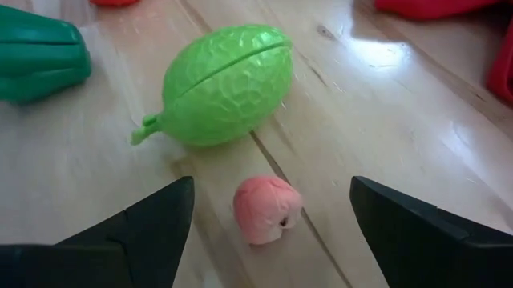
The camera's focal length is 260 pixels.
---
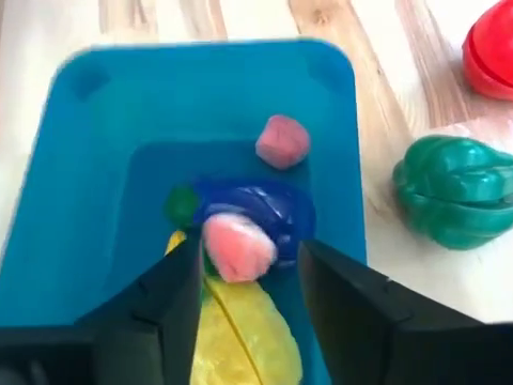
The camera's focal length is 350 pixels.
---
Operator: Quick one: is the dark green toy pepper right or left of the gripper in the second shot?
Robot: right
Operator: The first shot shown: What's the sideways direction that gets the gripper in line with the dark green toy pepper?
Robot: left
